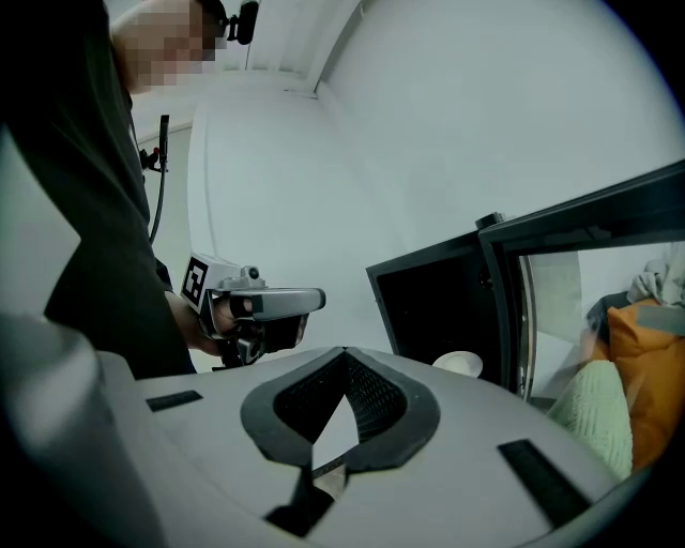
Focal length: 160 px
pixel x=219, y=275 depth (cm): 16.6
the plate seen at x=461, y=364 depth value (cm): 36.8
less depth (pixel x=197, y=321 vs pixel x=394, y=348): pixel x=197, y=321
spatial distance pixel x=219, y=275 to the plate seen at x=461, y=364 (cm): 59.0
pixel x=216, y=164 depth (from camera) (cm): 65.8
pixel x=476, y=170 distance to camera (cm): 51.2
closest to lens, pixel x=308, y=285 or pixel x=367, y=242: pixel x=308, y=285
